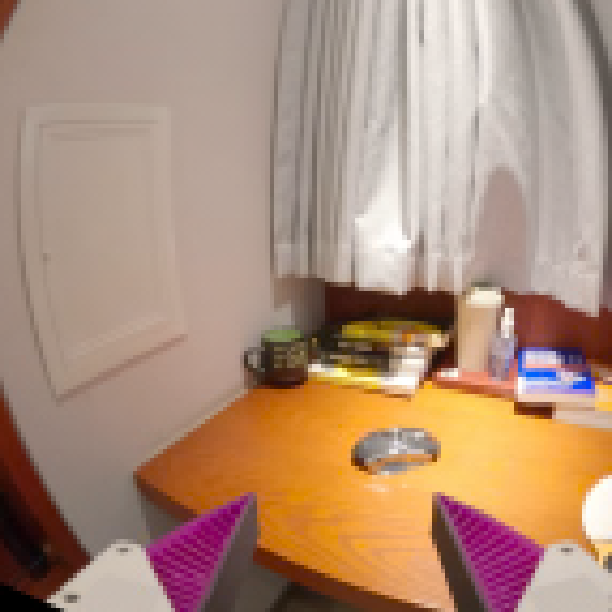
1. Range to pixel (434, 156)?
~22.0 in
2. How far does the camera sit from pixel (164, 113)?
~18.9 in
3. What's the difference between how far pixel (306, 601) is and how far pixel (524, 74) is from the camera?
~16.7 in
